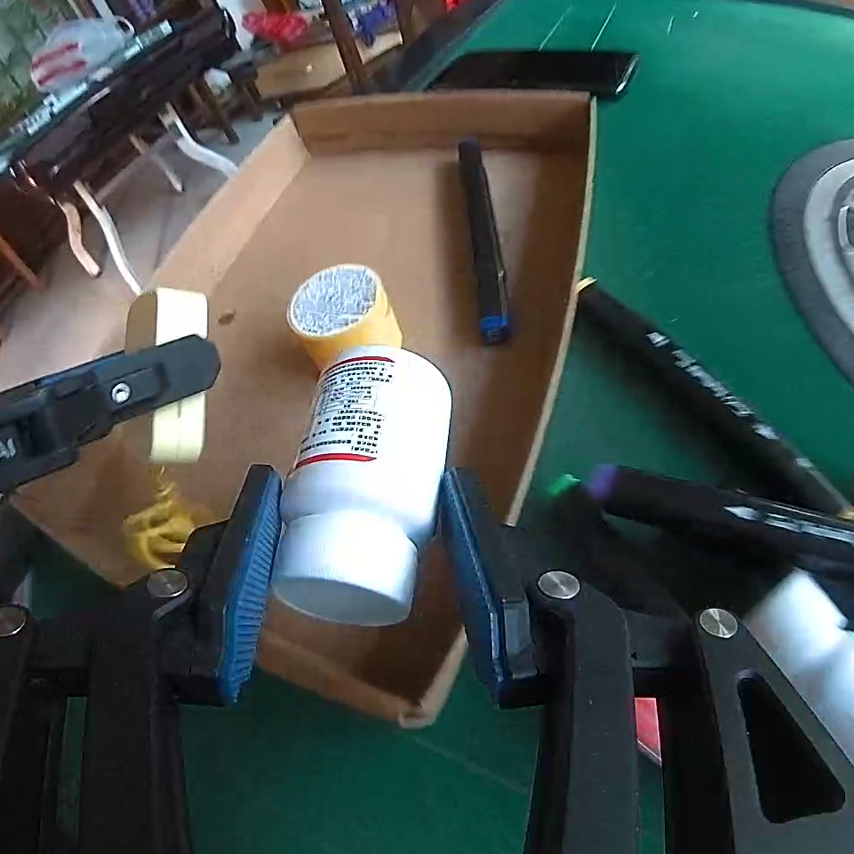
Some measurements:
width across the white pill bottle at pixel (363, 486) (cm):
2.9
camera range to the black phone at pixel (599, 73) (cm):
31.9
